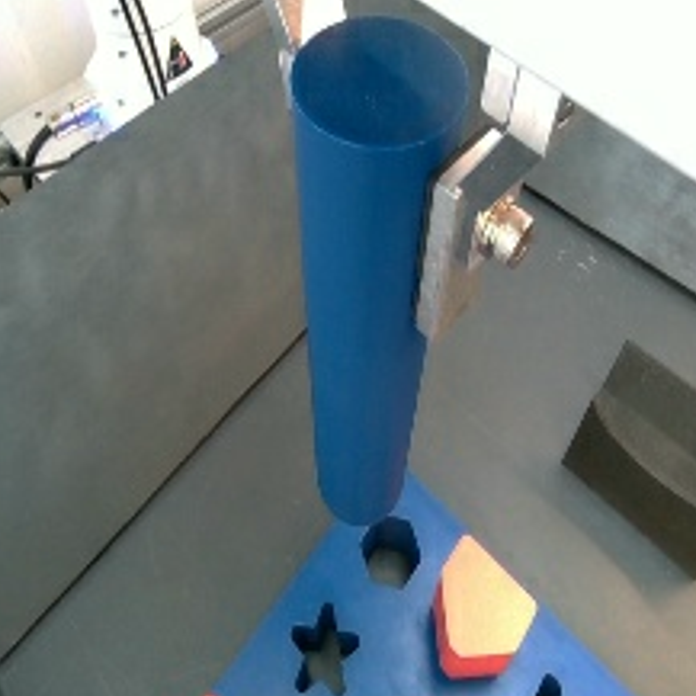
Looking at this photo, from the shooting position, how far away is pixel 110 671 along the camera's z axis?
37.4 cm

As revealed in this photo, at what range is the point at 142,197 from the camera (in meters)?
0.429

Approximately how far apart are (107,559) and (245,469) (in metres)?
0.124

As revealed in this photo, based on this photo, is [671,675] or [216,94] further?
[216,94]

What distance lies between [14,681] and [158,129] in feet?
1.136

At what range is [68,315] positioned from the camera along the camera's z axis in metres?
0.399

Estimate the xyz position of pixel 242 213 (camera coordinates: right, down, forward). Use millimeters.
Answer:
(-101, -96, 478)

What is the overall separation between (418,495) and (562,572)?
0.433ft

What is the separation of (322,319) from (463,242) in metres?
0.048

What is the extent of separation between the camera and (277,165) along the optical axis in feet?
1.636

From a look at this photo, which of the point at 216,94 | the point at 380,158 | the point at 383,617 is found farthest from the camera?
the point at 216,94

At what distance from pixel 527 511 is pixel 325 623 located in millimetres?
186

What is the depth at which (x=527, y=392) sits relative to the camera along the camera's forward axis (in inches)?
18.95

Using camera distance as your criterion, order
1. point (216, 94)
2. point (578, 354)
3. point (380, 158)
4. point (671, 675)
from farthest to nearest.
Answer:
point (578, 354) → point (216, 94) → point (671, 675) → point (380, 158)

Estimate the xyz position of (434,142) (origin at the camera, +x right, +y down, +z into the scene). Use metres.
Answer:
(0.019, -0.034, 0.112)

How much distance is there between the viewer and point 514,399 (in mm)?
479

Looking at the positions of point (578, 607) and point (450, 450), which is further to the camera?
point (450, 450)

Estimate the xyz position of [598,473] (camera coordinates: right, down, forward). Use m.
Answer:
(0.211, 0.079, 0.419)

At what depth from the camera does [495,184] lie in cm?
11.1

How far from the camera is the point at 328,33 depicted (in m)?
0.127

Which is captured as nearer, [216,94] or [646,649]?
[646,649]

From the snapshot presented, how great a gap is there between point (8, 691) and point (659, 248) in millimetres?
670

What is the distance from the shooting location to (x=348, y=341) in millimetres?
148
